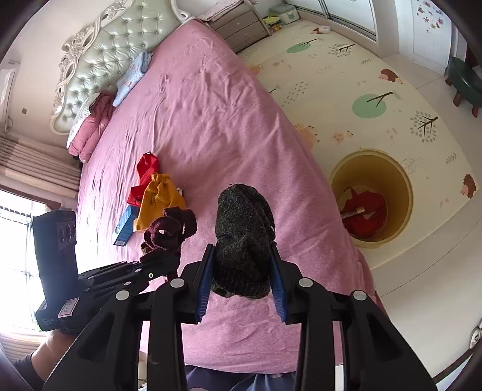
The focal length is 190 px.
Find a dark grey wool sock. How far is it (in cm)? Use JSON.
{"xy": [244, 238], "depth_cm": 10.4}
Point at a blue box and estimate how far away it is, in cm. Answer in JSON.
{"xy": [125, 226], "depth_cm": 49.1}
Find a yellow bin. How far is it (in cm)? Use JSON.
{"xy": [374, 168], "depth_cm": 51.3}
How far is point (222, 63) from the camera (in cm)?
49.5
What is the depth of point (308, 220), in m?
0.269
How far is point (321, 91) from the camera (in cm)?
83.6
